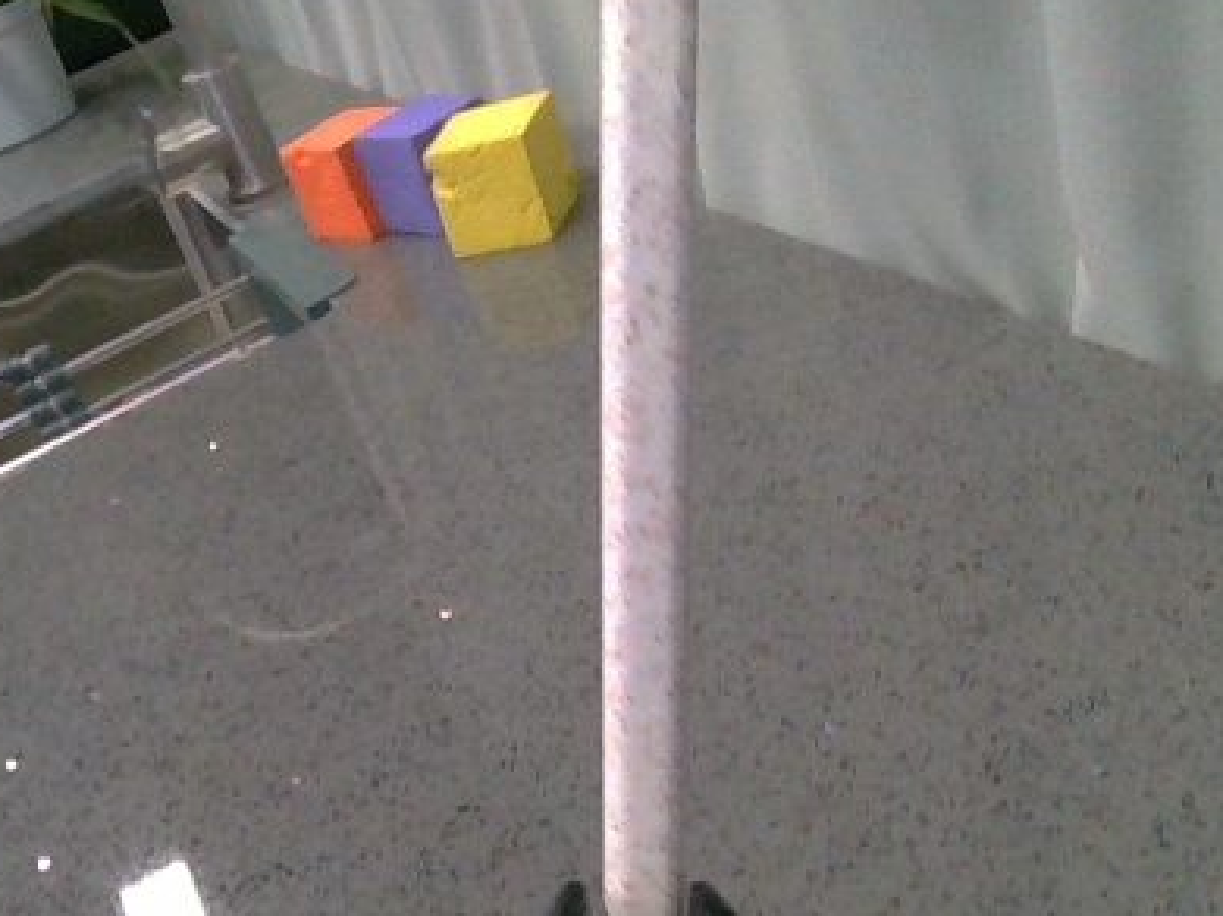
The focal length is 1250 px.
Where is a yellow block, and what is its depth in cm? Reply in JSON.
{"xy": [500, 167], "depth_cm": 64.1}
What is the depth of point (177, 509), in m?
0.557
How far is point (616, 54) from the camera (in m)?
0.076
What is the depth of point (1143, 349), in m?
0.421
